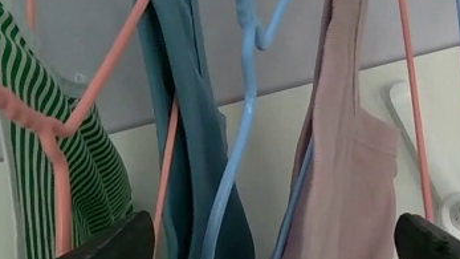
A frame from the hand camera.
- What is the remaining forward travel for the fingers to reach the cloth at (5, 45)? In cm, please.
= 12.2
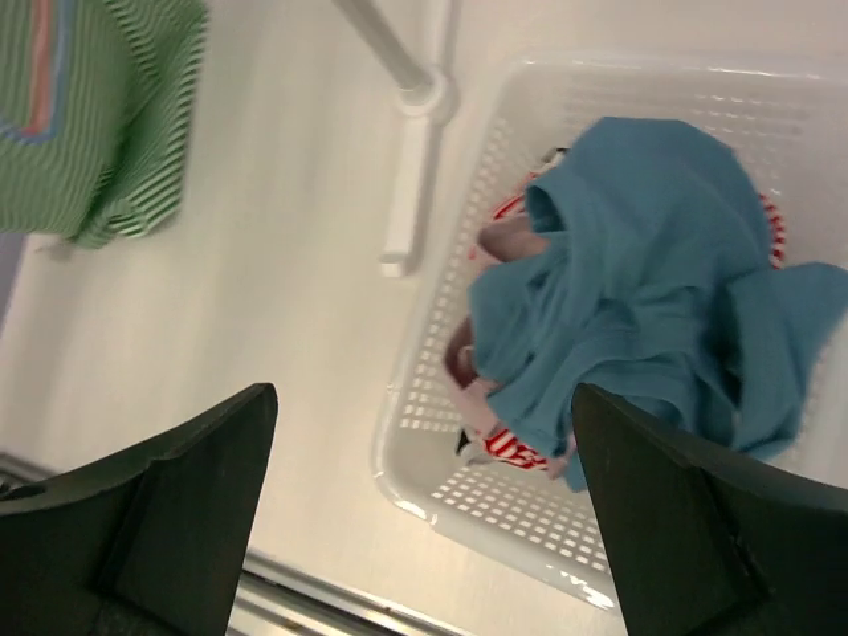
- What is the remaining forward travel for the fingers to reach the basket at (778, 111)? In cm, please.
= 23.9
